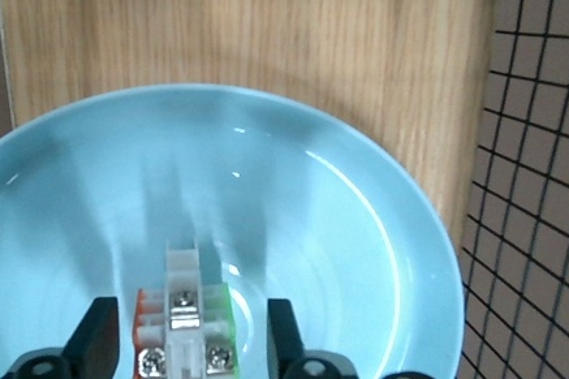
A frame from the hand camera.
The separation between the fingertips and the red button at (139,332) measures 22 millimeters.
